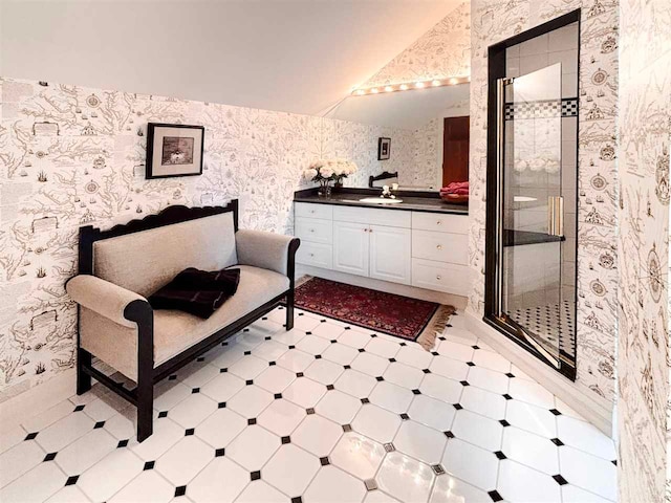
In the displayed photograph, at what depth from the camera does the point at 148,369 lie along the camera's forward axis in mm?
1963

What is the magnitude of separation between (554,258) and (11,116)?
3.45 metres

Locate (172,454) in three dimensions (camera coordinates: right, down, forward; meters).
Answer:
(-0.78, 0.97, 1.89)

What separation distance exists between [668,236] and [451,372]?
246 centimetres

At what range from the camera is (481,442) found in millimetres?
1955

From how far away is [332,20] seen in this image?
8.98 ft

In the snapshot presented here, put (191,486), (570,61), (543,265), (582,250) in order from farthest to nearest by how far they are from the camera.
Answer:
(543,265) → (570,61) → (582,250) → (191,486)

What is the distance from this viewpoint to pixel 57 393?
225 cm

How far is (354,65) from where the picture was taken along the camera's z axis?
3600 mm

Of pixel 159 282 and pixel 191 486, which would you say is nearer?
pixel 191 486

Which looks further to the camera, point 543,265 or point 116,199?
point 543,265

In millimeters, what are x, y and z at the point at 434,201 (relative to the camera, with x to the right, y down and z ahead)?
(967, -486, 3834)

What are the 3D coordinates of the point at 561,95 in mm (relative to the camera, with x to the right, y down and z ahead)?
(1508, -1039, 2621)

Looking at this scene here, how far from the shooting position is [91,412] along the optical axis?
2.17m

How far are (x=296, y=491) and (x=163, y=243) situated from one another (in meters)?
1.72

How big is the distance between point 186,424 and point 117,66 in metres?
2.01

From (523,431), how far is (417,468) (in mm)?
642

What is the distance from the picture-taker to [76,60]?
2.03 metres

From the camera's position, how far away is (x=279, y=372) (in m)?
2.57

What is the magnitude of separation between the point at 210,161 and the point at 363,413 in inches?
87.5

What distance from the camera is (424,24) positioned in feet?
11.8

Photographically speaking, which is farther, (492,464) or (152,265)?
(152,265)

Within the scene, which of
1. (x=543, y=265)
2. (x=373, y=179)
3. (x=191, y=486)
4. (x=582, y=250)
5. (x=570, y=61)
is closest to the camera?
(x=191, y=486)
